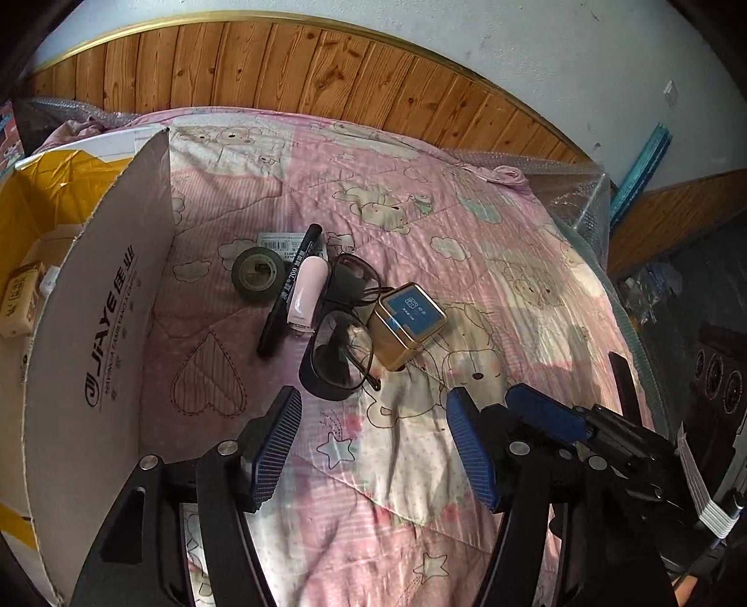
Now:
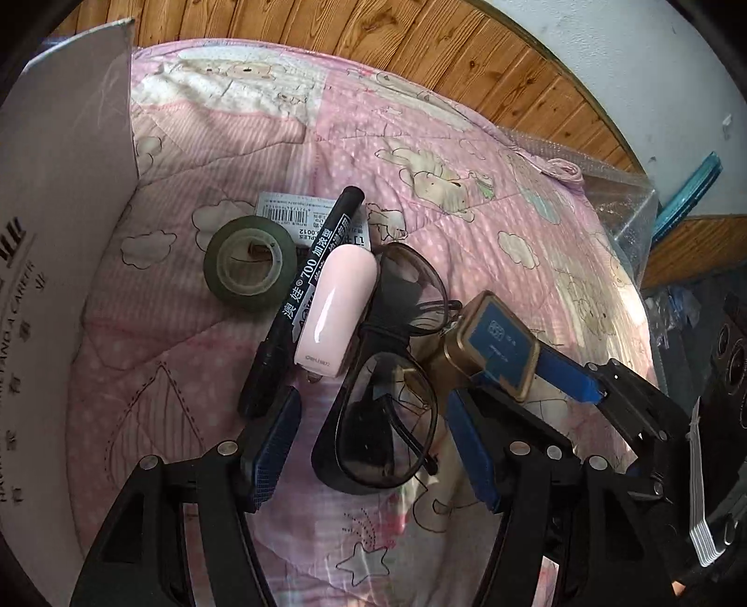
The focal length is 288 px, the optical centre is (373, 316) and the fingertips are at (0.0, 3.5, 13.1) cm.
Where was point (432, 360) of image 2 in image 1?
[370, 320]
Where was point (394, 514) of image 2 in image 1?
[353, 415]
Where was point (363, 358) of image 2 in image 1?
[324, 315]
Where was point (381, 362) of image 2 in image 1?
[339, 321]
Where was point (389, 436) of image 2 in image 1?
[346, 365]
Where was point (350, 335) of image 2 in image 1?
[315, 303]
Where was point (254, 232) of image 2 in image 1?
[258, 256]
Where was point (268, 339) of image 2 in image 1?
[272, 311]
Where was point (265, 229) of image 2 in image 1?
[264, 253]
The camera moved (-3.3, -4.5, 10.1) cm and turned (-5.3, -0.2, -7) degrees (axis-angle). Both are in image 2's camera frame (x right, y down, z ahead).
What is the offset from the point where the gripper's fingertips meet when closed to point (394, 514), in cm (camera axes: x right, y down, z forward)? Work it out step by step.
Same point in image 1: (353, 415)
Lens distortion: too large to triangulate
Depth: about 11.9 cm
Right of the camera: about 1.1 cm
Down from the camera: about 9.9 cm
Offset = (right, down, depth) - fingertips = (1.1, 9.9, 11.9) - (0.0, 3.5, 13.1) = (1.1, 6.4, -1.2) cm
Between the fingers? no
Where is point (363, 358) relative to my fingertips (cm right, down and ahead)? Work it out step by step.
Same point in image 1: (324, 315)
Lens distortion: small
Corrected for the turn = (324, 315) rotated by (5.3, 0.2, 7) degrees = (327, 282)
Parallax in y = 282 - 358 = -76 px
Pixels from centre = 282 - 316 = -34 px
Depth = (focal length * move down - pixels from centre * move ahead) / parallax = (288 * (-4.5) - (-34) * 10.1) / (-76) = (-1296 - (-343.4)) / (-76) = -952.6 / (-76) = 12.5 cm
Right of the camera = (x - centre x) * depth / focal length = (363 - 373) * 12.5 / 288 = -0.4 cm
Down from the camera = (y - centre y) * depth / focal length = (358 - 316) * 12.5 / 288 = 1.8 cm
Offset = (right, down, depth) - fingertips = (-0.4, 1.8, 12.5) - (0.0, 3.5, 13.1) = (-0.4, -1.7, -0.6) cm
Between the fingers? maybe
